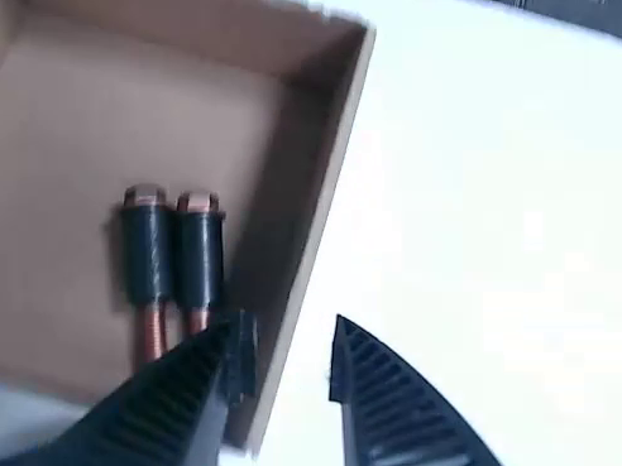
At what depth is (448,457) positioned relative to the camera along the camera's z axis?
0.289 feet

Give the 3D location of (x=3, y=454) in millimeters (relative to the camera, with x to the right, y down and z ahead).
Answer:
(-109, 79, 198)

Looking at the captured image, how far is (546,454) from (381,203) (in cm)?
11.6

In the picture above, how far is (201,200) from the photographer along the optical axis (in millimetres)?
216

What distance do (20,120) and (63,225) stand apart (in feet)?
0.166

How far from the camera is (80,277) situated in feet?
0.716

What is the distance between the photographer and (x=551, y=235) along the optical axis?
24.3 centimetres

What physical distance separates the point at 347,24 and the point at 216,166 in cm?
7.6

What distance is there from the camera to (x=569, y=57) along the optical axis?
0.880 feet

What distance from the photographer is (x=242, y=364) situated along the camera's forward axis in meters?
0.123

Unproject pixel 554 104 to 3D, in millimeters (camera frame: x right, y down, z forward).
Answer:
(108, -57, 261)

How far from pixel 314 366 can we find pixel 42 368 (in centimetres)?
10.1

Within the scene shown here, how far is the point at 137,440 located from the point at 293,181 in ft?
0.522

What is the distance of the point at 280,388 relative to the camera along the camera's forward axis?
0.216m

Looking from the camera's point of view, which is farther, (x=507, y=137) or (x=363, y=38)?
(x=507, y=137)

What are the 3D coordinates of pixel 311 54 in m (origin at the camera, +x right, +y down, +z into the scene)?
(0.000, -0.071, 0.229)

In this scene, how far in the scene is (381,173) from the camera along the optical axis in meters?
0.245

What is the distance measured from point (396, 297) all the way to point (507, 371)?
0.052 metres

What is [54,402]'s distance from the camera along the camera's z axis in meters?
0.201
